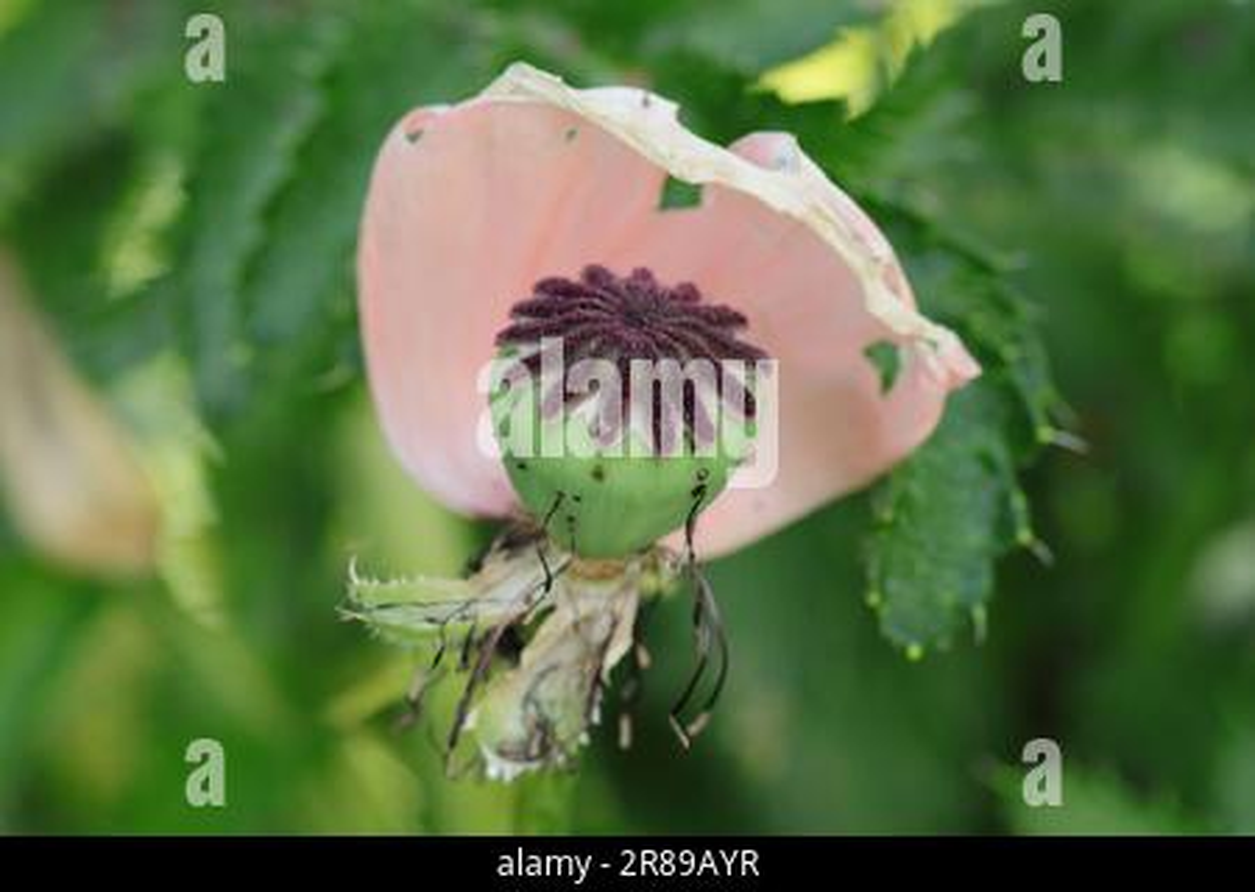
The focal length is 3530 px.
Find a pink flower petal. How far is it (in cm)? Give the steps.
Pixel: (606, 213)
Opposite edges: (366, 213), (974, 369)
Size in pixels = sqrt((974 - 366)**2 + (369 - 213)**2) = 628 px
Physical size ~ 6.3 cm
Depth = focal length * physical size / size in pixels = 3530 * 6.3 / 628 = 35.4 cm
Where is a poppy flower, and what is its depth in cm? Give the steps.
Pixel: (617, 294)
Opposite edges: (495, 773), (673, 104)
Size in pixels = sqrt((673 - 495)**2 + (773 - 104)**2) = 692 px
Physical size ~ 7.0 cm
Depth = focal length * physical size / size in pixels = 3530 * 7.0 / 692 = 35.7 cm
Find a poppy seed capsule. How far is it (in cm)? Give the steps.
Pixel: (620, 408)
Opposite edges: (595, 556), (645, 271)
Size in pixels = sqrt((645 - 595)**2 + (556 - 271)**2) = 289 px
Physical size ~ 2.8 cm
Depth = focal length * physical size / size in pixels = 3530 * 2.8 / 289 = 34.2 cm
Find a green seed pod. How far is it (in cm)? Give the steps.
Pixel: (603, 475)
Opposite edges: (500, 447), (709, 500)
Size in pixels = sqrt((709 - 500)**2 + (500 - 447)**2) = 216 px
Physical size ~ 2.1 cm
Depth = focal length * physical size / size in pixels = 3530 * 2.1 / 216 = 34.3 cm
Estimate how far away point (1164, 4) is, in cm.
48.2
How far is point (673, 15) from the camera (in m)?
0.442
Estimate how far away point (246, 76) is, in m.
0.438
